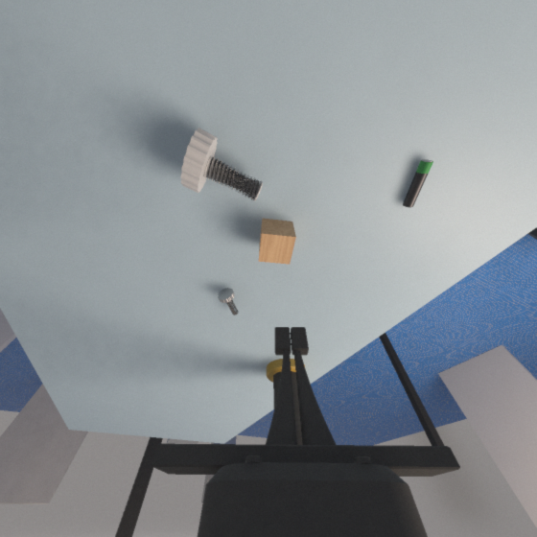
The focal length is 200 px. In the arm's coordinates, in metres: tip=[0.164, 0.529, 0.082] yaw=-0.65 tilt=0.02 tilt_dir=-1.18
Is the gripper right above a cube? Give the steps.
Cube: pixel (276, 241)
Spot straight below the gripper: (280, 235)
Error right in the image ≈ -0.003 m
Error up in the image ≈ -0.006 m
Image right, in the arm's axes = (cos(yaw), sin(yaw)) = (cos(-0.65), sin(-0.65)) = (0.796, -0.605)
Image up, in the arm's axes = (-sin(yaw), cos(yaw)) = (0.605, 0.796)
Move = error right · image right + error up · image up = -0.003 · (0.796, -0.605) + (-0.006) · (0.605, 0.796) = (-0.006, -0.003) m
New position = tip + move = (0.164, 0.529) + (-0.006, -0.003) = (0.158, 0.526) m
Distance to move = √((-0.006)² + (-0.003)²) = 0.007 m
Lined up (within 0.02 m)? 0.007 < 0.02, so yes
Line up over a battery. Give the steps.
Battery: pixel (417, 182)
Spot straight below the gripper: (280, 235)
Error right in the image ≈ 0.136 m
Error up in the image ≈ 0.044 m
Image right, in the arm's axes = (cos(yaw), sin(yaw)) = (cos(-0.65), sin(-0.65)) = (0.796, -0.605)
Image up, in the arm's axes = (-sin(yaw), cos(yaw)) = (0.605, 0.796)
Move = error right · image right + error up · image up = 0.136 · (0.796, -0.605) + 0.044 · (0.605, 0.796) = (0.135, -0.047) m
New position = tip + move = (0.164, 0.529) + (0.135, -0.047) = (0.299, 0.482) m
Distance to move = √(0.135² + (-0.047)²) = 0.143 m
Lined up already (within 0.02 m)? 0.143 ≥ 0.02, so no
